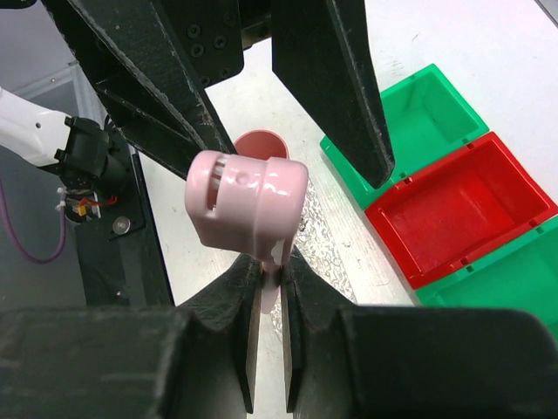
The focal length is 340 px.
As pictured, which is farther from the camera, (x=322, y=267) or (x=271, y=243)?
(x=322, y=267)

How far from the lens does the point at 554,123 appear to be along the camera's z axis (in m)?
0.487

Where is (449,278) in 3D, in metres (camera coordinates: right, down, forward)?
(0.195, 0.079, 0.386)

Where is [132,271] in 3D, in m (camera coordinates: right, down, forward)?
(-0.226, 0.099, 0.533)

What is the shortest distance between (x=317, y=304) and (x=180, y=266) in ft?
1.553

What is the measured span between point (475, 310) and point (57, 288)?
2.118 feet

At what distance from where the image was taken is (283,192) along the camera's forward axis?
8.2cm

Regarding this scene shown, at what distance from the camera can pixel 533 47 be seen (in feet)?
1.723

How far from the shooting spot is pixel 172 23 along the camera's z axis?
0.396 ft

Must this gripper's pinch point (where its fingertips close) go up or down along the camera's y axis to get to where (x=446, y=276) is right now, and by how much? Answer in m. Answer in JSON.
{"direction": "down", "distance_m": 0.059}

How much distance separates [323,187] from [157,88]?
17.50 inches

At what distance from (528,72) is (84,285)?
0.763m

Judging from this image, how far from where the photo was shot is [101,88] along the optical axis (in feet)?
0.384

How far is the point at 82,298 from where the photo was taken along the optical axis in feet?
1.753

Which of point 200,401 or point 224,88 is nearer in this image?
point 200,401

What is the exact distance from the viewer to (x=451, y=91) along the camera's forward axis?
44.4 cm

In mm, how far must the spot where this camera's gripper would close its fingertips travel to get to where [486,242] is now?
352

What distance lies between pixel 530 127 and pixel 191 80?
1.857ft

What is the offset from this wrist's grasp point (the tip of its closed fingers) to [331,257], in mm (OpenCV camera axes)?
(80, 50, 336)

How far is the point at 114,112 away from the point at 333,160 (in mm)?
398

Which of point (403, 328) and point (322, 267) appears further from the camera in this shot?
point (322, 267)

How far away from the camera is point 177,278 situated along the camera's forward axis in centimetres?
51.9

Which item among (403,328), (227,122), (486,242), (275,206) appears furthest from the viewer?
(227,122)

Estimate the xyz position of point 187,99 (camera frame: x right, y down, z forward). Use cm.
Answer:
(-2.4, -2.9, 9.0)

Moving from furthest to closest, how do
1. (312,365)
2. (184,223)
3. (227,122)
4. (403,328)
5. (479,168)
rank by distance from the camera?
(227,122) → (184,223) → (479,168) → (312,365) → (403,328)

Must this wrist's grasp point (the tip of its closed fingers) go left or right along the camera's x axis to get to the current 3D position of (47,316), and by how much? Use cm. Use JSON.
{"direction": "left", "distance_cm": 2.0}

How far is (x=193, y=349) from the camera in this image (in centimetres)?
3.8
